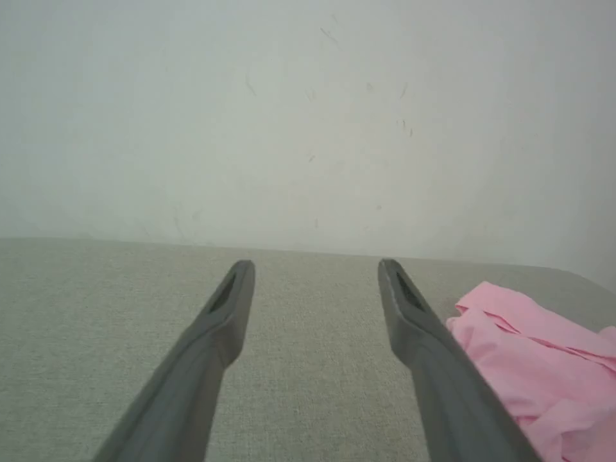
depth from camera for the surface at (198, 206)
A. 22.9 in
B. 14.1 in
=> A. 22.9 in
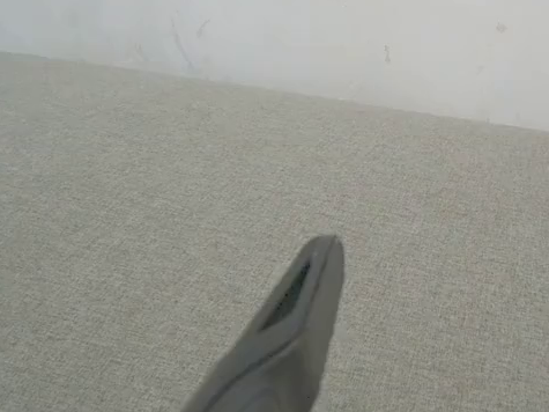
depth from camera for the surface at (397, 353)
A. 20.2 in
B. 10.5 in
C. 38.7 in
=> B. 10.5 in
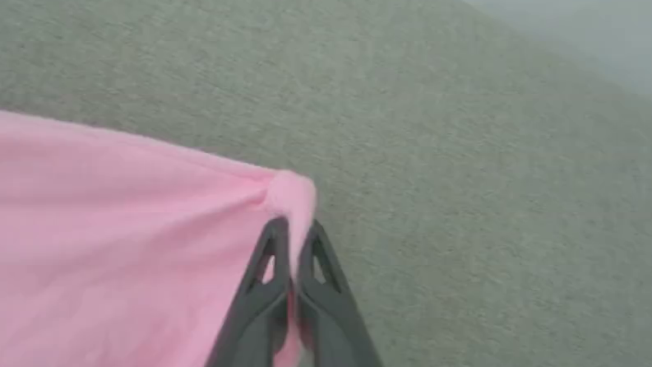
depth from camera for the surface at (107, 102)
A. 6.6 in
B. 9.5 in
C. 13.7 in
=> A. 6.6 in
